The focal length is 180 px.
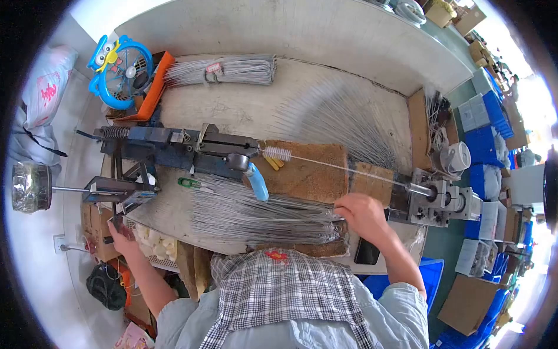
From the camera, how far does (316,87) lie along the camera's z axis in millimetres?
440

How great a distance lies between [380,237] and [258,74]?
1.577 ft

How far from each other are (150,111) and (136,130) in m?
0.17

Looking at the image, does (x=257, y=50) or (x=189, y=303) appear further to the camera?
(x=257, y=50)

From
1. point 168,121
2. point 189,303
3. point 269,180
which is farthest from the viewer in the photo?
point 168,121

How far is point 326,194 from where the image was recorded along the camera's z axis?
0.39 metres

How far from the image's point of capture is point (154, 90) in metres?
0.41

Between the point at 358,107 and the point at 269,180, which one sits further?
the point at 358,107

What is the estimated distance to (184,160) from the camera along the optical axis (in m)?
0.40

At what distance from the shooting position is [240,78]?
45.7 cm

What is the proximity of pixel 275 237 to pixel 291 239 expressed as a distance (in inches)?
1.54

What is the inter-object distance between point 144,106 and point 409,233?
2.969 feet

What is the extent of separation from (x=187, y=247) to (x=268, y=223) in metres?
0.36

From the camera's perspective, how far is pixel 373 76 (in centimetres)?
48.7

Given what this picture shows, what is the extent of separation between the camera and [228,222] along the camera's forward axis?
41.8 centimetres

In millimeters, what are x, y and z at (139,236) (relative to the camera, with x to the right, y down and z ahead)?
(-627, 261, 593)

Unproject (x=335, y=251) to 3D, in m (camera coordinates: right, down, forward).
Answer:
(0.146, 0.195, 0.415)

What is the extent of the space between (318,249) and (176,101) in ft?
1.96

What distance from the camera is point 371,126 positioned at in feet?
1.53

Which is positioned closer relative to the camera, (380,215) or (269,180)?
(380,215)

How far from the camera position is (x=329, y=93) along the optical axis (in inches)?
17.50

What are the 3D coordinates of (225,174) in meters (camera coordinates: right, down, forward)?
(-0.129, -0.002, 0.424)

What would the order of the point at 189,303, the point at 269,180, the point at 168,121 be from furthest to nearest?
the point at 168,121 > the point at 269,180 > the point at 189,303
